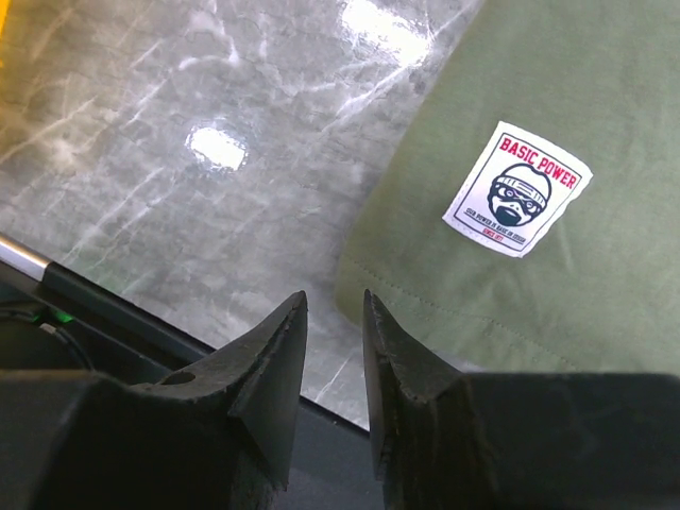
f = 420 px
the spot at pixel <21, 146> depth estimate - 17.6 centimetres
the hem at <455, 330> depth estimate - 18.1 centimetres
the spot at pixel <376, 231> depth estimate - 17.1 centimetres
the spot at pixel <626, 139> depth estimate - 15.4 centimetres
the white label at <516, 189> depth estimate - 15.9 centimetres
